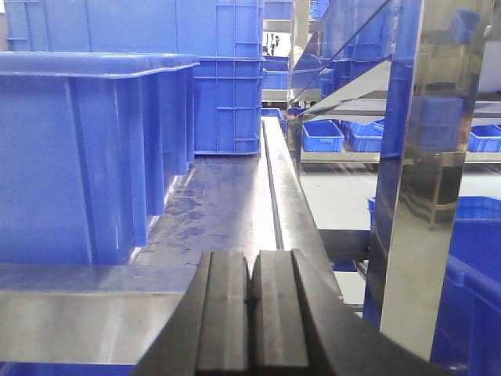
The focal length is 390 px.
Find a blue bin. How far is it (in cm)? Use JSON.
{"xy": [84, 121], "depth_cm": 27.5}
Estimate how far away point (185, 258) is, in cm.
34.9
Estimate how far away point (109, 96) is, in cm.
27.3
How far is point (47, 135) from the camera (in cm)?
27.7
